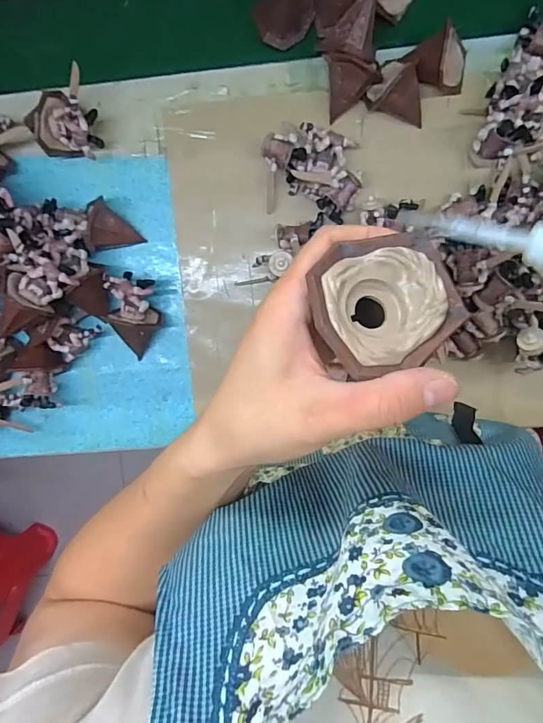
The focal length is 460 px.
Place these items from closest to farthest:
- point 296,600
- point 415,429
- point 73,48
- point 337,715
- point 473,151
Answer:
point 337,715 → point 296,600 → point 415,429 → point 473,151 → point 73,48

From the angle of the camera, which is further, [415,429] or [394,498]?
[415,429]

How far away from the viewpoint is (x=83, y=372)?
60.2 centimetres

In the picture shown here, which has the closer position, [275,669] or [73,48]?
[275,669]

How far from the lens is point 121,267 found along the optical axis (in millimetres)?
568

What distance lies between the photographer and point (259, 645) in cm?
19.1

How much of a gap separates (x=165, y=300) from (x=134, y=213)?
109mm

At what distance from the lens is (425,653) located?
0.187 metres

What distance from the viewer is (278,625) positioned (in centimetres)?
19.7

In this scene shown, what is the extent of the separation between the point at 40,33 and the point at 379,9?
15.47 inches

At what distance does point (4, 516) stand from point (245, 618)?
164.3 centimetres

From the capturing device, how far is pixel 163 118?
1.768 ft

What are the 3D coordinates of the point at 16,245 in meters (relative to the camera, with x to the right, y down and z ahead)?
(-0.265, -0.121, 0.487)

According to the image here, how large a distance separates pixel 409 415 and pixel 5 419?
585 mm

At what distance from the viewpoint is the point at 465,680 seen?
0.581 ft

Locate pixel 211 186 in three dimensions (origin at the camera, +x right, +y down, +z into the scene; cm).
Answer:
(-7.0, -20.5, 54.2)

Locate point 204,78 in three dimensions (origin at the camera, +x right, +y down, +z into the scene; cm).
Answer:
(-7.6, -32.2, 52.5)

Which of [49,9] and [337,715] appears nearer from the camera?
[337,715]

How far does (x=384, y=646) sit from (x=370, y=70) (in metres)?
0.513

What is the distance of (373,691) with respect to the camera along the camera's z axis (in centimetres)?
17.8

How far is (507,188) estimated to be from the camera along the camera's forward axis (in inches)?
19.46

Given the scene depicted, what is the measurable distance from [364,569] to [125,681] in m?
0.118

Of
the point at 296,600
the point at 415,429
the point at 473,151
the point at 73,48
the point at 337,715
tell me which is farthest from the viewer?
the point at 73,48
